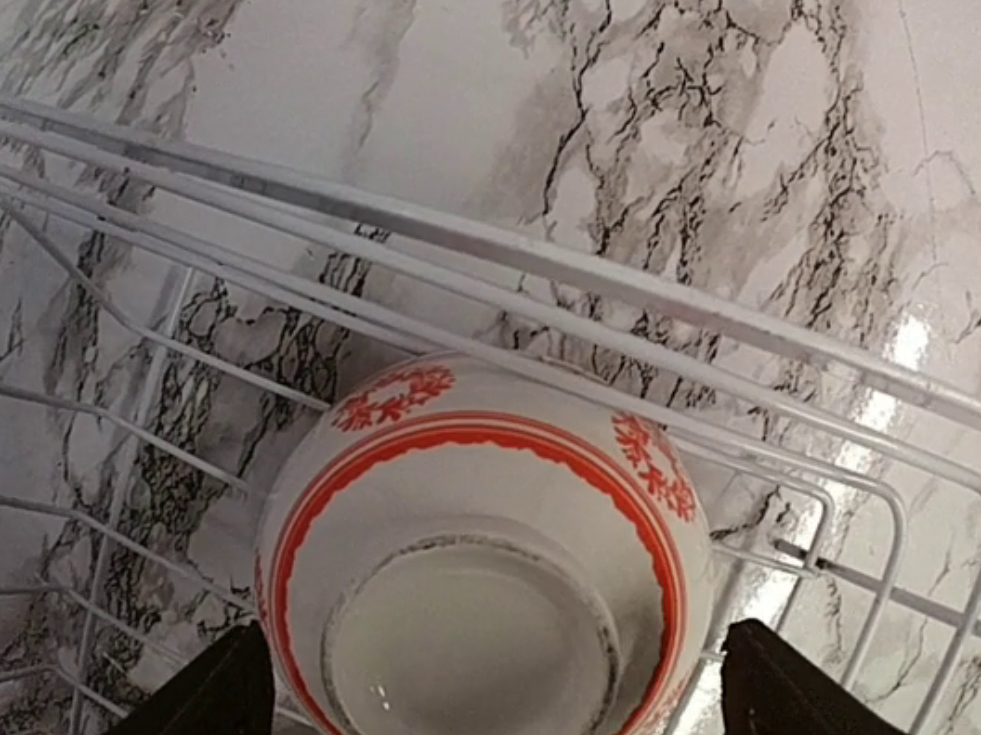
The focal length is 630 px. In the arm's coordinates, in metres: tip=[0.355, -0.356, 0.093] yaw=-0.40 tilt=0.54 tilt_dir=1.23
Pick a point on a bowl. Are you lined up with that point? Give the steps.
Bowl: pixel (483, 570)
Going straight down, the gripper lands at: (495, 663)
Gap right in the picture ≈ -0.002 m
Gap up in the picture ≈ 0.017 m
Picture right, in the arm's axes = (cos(yaw), sin(yaw)) = (cos(-0.40), sin(-0.40)) = (0.921, -0.389)
Picture up, in the arm's axes = (-sin(yaw), cos(yaw)) = (0.389, 0.921)
Move = gap right · picture right + gap up · picture up = -0.002 · (0.921, -0.389) + 0.017 · (0.389, 0.921) = (0.005, 0.016) m
Target = tip + move = (0.355, -0.356) + (0.005, 0.016) = (0.360, -0.340) m
Distance to move = √(0.005² + 0.016²) = 0.017 m
Lined up (within 0.02 m)? 0.017 < 0.02, so yes
